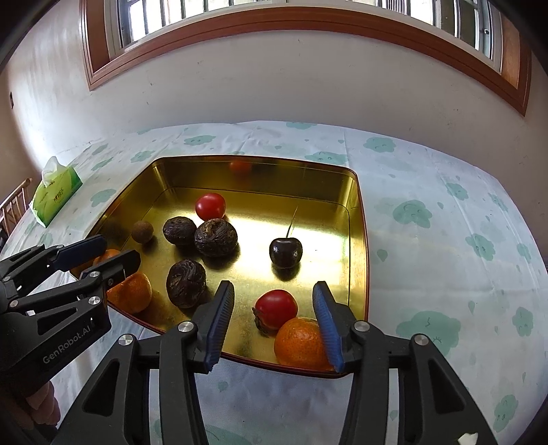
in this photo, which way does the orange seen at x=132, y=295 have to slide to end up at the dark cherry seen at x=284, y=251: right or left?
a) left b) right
b
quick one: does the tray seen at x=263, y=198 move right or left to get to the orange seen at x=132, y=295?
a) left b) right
a
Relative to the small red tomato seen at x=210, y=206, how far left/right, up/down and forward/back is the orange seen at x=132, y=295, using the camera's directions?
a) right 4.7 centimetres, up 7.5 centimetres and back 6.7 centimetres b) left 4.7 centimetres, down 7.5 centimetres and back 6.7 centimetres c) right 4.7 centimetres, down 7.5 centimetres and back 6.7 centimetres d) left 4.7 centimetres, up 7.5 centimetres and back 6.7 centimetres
b
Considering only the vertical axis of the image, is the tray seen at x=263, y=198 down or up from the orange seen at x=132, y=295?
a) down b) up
b
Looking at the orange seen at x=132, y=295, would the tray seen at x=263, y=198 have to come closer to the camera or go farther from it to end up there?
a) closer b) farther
a
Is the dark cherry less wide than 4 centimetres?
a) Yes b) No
a
